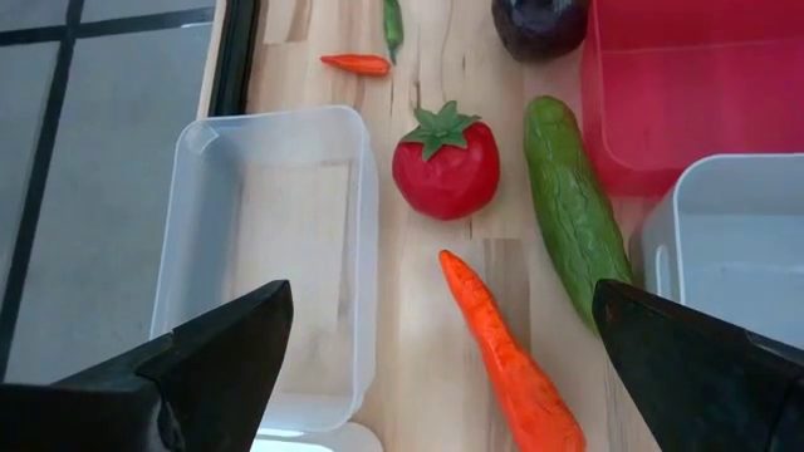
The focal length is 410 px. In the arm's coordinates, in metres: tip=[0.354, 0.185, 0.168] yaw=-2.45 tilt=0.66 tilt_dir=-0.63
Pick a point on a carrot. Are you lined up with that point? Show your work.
Carrot: at (509, 355)
Going straight down, the gripper lands at: (471, 330)
Gap right in the picture: about 0.022 m
Gap up in the picture: about -0.016 m
Picture right, in the arm's axes = (cos(yaw), sin(yaw)) = (cos(-2.45), sin(-2.45)) = (-0.770, -0.638)
Picture up, in the arm's axes = (-sin(yaw), cos(yaw)) = (0.638, -0.770)
Move = gap right * picture right + gap up * picture up = 0.022 * (-0.770, -0.638) + (-0.016) * (0.638, -0.770) = (-0.027, -0.002) m
Goal = tip + move = (0.354, 0.185) + (-0.027, -0.002) = (0.327, 0.183) m
Length of the move = sqrt((-0.027)^2 + (-0.002)^2) = 0.027 m
Lined up (within 0.02 m)? 0.027 >= 0.02, so no
